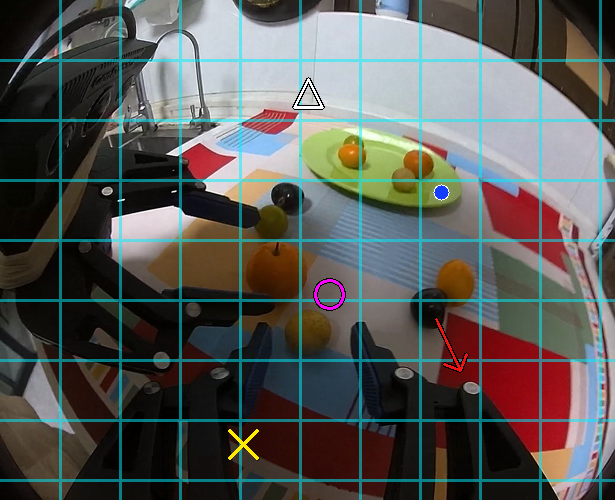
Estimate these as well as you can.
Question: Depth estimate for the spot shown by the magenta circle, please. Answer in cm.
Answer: about 16.4 centimeters

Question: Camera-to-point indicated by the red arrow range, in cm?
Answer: about 12.7 centimeters

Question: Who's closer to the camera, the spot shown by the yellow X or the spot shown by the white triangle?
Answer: the spot shown by the yellow X

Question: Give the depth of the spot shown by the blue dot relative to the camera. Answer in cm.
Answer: about 23.9 centimeters

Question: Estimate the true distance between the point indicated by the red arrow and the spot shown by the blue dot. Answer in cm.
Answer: about 20.0 centimeters

